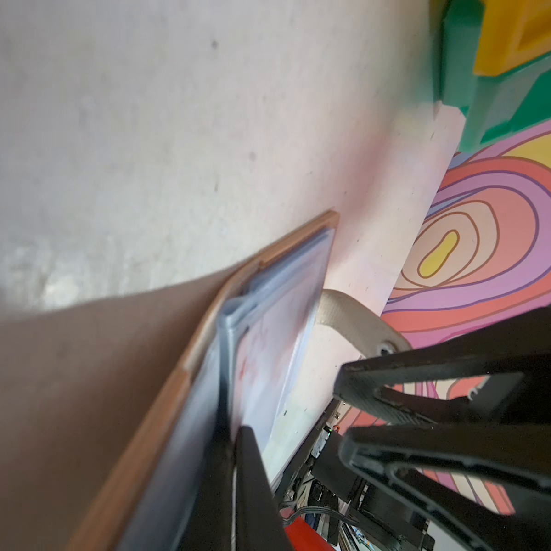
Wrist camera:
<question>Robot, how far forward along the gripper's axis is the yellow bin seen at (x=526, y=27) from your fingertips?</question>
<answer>64 millimeters</answer>
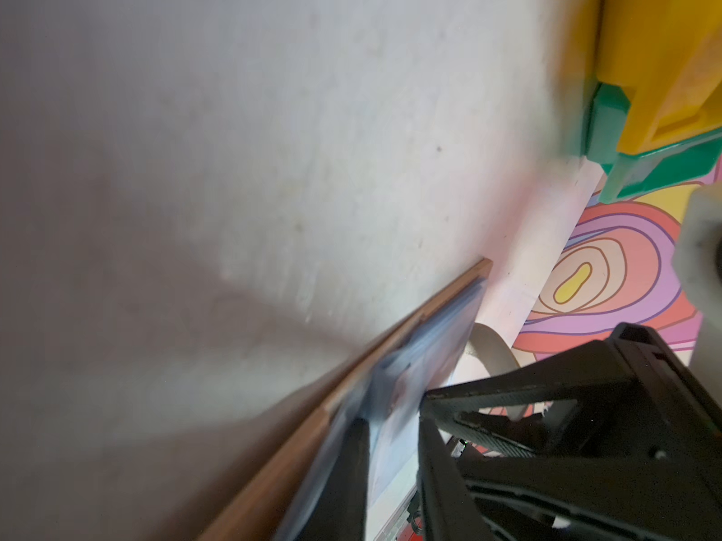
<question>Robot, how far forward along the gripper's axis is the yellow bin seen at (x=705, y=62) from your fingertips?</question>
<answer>44 millimeters</answer>
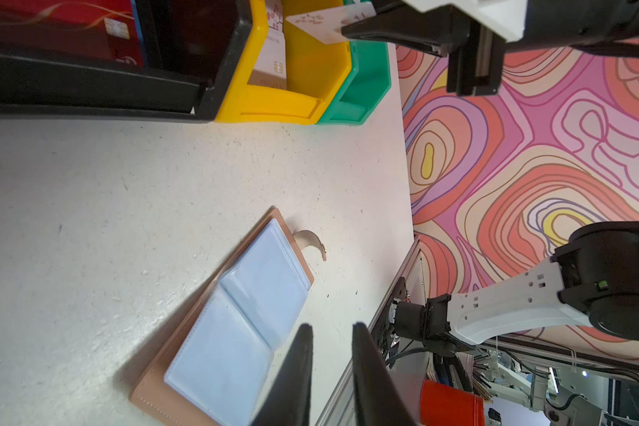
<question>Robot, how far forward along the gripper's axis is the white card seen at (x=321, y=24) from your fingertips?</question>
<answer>164 millimeters</answer>
